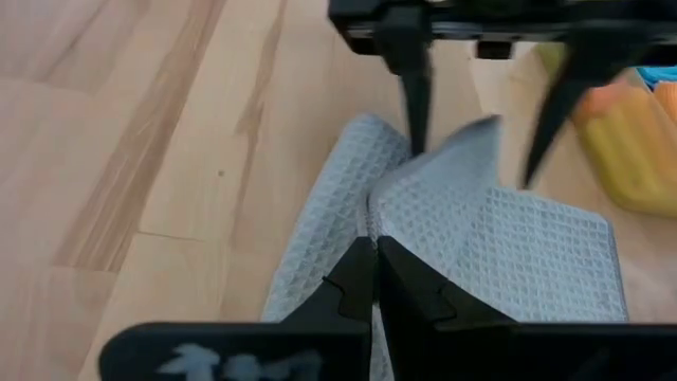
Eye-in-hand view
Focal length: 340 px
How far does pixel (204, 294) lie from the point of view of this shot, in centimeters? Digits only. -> 16.2
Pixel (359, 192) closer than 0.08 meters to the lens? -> nope
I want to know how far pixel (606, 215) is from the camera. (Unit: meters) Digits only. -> 0.290
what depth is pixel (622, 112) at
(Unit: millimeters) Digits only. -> 289
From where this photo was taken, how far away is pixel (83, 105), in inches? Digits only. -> 7.5
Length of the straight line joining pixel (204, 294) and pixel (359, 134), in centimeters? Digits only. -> 11.8
